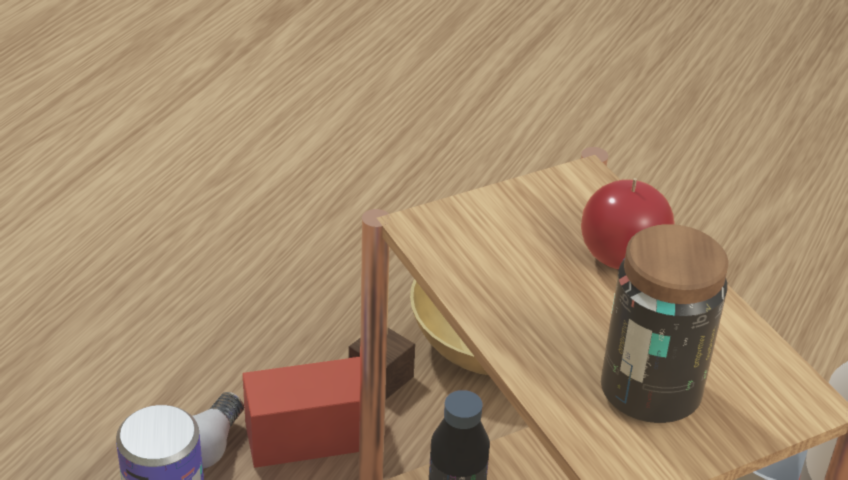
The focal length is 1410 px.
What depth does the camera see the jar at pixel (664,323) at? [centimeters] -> 83.5 centimeters
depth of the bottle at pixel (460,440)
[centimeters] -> 111.7 centimeters
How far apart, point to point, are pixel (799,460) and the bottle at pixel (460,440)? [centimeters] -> 32.7 centimeters
